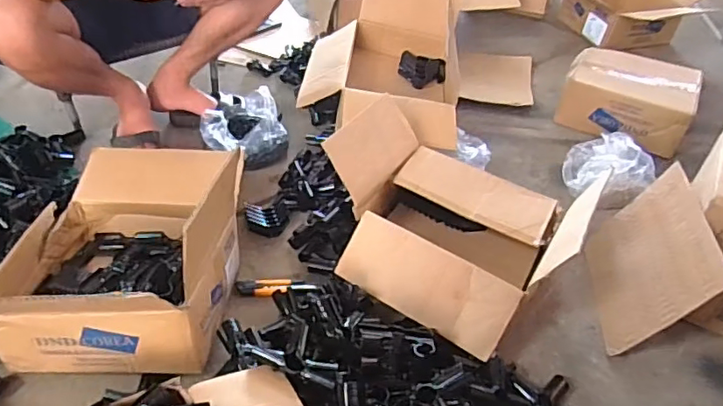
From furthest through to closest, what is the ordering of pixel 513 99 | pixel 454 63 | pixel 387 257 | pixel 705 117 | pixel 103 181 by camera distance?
pixel 705 117 → pixel 513 99 → pixel 454 63 → pixel 103 181 → pixel 387 257

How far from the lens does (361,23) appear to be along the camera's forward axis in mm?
1597

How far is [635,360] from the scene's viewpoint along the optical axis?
1003mm

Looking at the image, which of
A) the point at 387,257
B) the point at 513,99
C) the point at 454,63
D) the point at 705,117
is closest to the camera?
the point at 387,257

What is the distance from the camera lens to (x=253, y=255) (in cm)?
112.6

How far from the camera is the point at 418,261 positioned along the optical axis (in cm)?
97.6

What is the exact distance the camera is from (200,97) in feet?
4.684

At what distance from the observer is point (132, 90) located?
1.338 metres

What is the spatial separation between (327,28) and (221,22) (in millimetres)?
613

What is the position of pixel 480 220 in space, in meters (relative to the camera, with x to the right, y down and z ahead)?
(0.231, 0.033, 1.075)

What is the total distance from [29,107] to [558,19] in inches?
75.47

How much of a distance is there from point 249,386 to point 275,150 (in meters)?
0.678

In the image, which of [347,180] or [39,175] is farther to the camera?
[39,175]

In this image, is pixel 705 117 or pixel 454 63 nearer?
pixel 454 63

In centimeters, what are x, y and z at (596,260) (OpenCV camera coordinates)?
(49.1, 12.0, 116.1)

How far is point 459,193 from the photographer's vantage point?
112.9cm

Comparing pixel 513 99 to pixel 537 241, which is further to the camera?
pixel 513 99

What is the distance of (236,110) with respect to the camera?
4.701ft

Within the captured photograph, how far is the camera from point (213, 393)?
29.63 inches

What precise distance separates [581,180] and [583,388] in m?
0.515

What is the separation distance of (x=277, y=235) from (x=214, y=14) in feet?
1.904

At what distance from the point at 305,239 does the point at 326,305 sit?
29.6 centimetres

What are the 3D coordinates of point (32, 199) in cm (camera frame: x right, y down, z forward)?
(-64.6, -0.6, 109.3)
